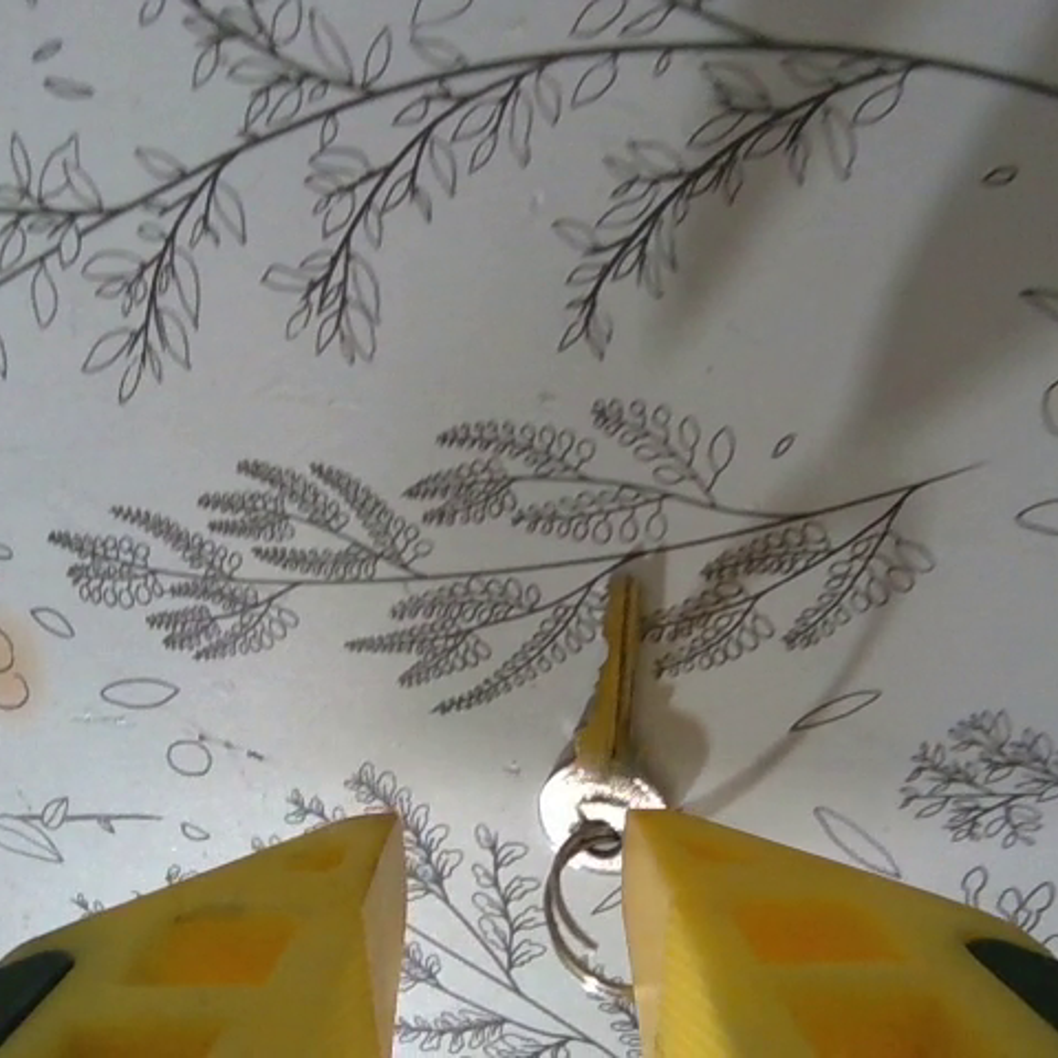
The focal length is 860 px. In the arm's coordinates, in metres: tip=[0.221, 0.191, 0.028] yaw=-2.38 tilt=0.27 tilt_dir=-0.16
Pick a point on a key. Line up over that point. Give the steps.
Key: at (594, 783)
Going straight down, the gripper lands at: (537, 773)
Error right in the picture: about 0.007 m
Error up in the picture: about -0.001 m
Picture right, in the arm's axes = (cos(yaw), sin(yaw)) = (cos(-2.38), sin(-2.38)) = (-0.724, -0.690)
Picture up, in the arm's axes = (-sin(yaw), cos(yaw)) = (0.690, -0.724)
Move = error right * picture right + error up * picture up = 0.007 * (-0.724, -0.690) + (-0.001) * (0.690, -0.724) = (-0.006, -0.004) m
Target = tip + move = (0.221, 0.191) + (-0.006, -0.004) = (0.215, 0.187) m
Length of the move = sqrt((-0.006)^2 + (-0.004)^2) = 0.007 m
Already lined up (within 0.02 m)? 0.007 < 0.02, so yes
